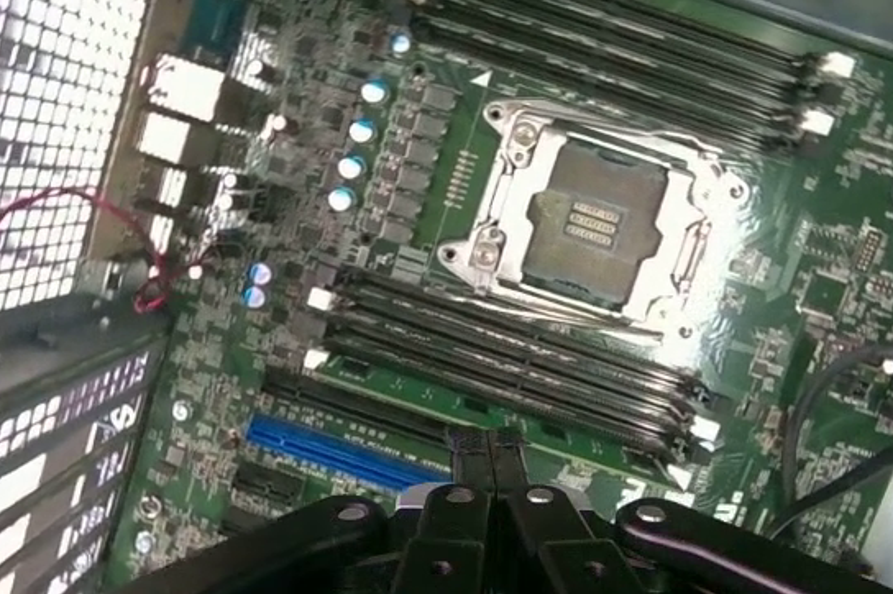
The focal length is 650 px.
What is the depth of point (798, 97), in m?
0.228
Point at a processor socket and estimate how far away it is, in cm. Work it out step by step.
Position in the image: (598, 209)
Opposite edges: (486, 186), (701, 258)
Size in the image = √((701 − 486)² + (258 − 186)²) = 227 px
Real size ≈ 8.4 cm
Distance = focal length × real size ÷ size in the image = 650 × 8.4 ÷ 227 = 24.1 cm
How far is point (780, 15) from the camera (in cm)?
23.0
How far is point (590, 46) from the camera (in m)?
0.235
